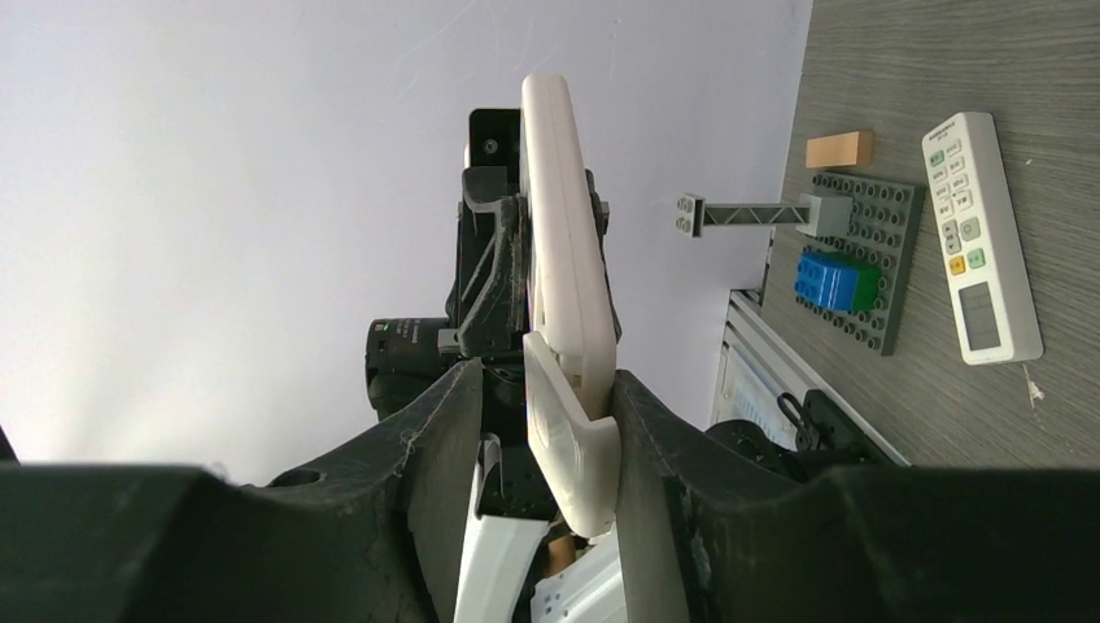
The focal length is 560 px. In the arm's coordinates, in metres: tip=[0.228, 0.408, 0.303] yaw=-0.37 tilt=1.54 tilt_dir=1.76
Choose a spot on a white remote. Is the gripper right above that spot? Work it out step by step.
White remote: pixel (976, 221)
Going straight down, the gripper lands: right of the image
Gap right in the image ≈ -0.147 m
Gap up in the image ≈ 0.093 m
Image right, in the arm's axes = (cos(yaw), sin(yaw)) = (cos(-0.37), sin(-0.37)) = (0.932, -0.362)
Image up, in the arm's axes = (-sin(yaw), cos(yaw)) = (0.362, 0.932)
Move = gap right × image right + gap up × image up = -0.147 × (0.932, -0.362) + 0.093 × (0.362, 0.932) = (-0.103, 0.140) m
Goal = tip + move = (0.228, 0.408) + (-0.103, 0.140) = (0.125, 0.548) m
Length of the move = √((-0.103)² + 0.140²) = 0.174 m
Lined up (within 0.02 m)? 0.174 ≥ 0.02, so no
